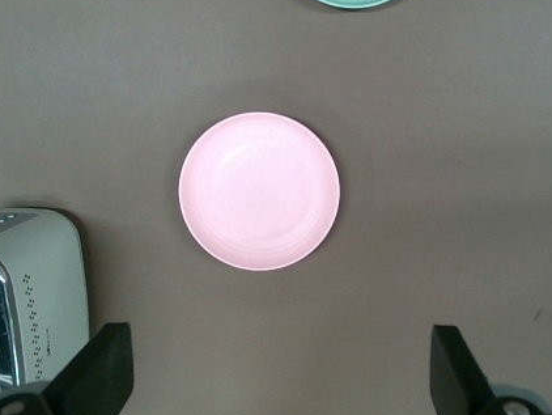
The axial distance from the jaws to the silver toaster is thirty-two centimetres.
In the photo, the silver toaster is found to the left of the gripper.
